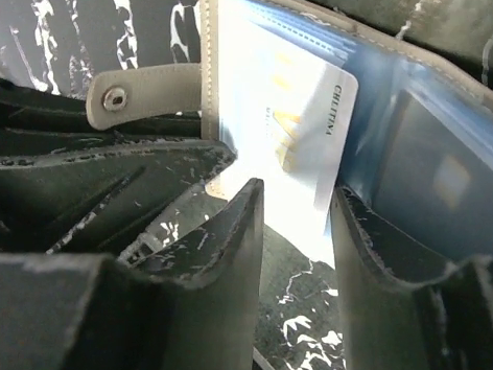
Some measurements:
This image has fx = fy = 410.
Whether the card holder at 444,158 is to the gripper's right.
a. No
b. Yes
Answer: b
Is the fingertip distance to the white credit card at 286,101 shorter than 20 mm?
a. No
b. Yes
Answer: a
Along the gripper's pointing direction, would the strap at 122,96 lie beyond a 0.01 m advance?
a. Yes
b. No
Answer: a
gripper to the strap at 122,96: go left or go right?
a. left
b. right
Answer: a
